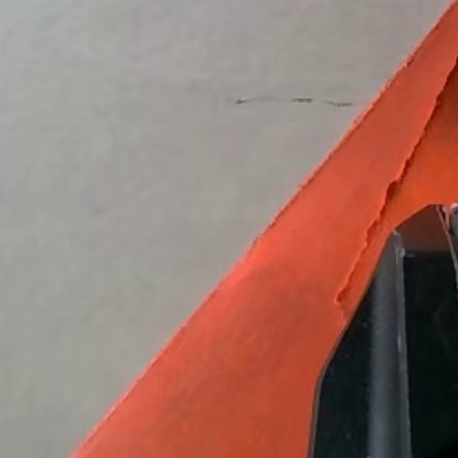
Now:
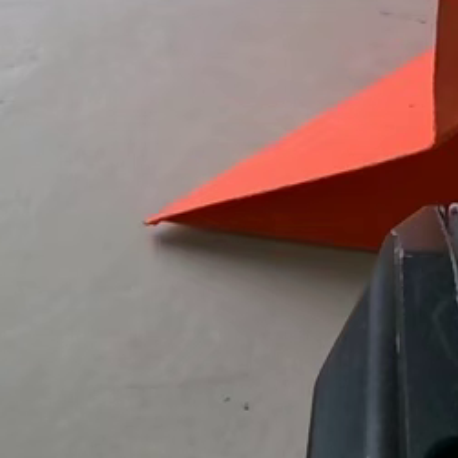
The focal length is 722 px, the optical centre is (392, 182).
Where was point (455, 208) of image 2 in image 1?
on the gripper
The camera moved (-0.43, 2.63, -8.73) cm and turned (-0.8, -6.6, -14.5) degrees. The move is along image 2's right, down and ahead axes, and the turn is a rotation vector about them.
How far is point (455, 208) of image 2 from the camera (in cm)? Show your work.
Same point in image 1: it moves with the camera, so can't triangulate
Estimated depth ≈ 8.4 cm
